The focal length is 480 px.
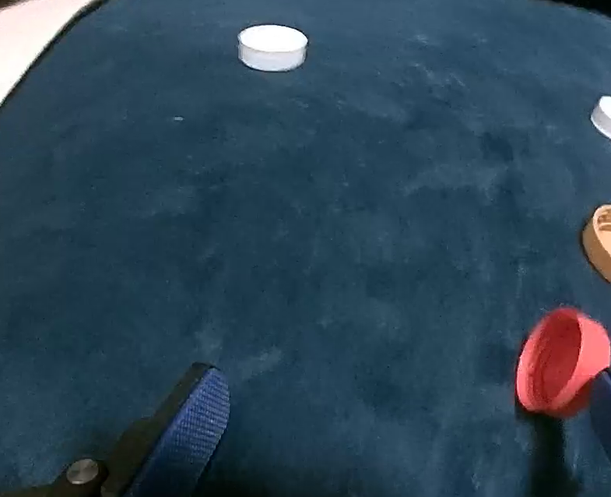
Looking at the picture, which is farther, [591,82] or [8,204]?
[591,82]

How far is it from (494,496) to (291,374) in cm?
6.4

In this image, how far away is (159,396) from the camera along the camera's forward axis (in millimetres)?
120

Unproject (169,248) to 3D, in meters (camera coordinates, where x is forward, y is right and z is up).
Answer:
(0.150, -0.044, 0.000)

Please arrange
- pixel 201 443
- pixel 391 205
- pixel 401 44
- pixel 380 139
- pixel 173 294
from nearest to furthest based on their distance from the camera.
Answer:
pixel 201 443, pixel 173 294, pixel 391 205, pixel 380 139, pixel 401 44

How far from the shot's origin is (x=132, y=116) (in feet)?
0.622

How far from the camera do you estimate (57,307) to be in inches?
5.23

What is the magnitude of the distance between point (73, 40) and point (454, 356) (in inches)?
9.67

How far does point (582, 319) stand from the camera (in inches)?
4.36

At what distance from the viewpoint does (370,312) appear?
14.1cm

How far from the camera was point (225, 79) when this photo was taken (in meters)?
0.212

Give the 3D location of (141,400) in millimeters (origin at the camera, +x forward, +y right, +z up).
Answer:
(119, -45, -40)

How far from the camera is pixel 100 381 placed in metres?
0.121

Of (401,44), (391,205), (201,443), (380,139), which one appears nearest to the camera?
(201,443)

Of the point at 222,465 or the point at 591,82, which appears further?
the point at 591,82

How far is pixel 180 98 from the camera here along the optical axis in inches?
7.84

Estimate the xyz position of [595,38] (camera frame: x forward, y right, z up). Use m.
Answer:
(0.311, 0.228, 0.175)

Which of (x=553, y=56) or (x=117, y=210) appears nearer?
(x=117, y=210)

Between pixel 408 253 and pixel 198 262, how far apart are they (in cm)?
6.8

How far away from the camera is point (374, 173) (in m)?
0.179

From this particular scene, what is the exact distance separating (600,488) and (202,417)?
111 millimetres

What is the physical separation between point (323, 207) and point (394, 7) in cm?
19.6

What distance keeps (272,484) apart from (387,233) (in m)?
0.090
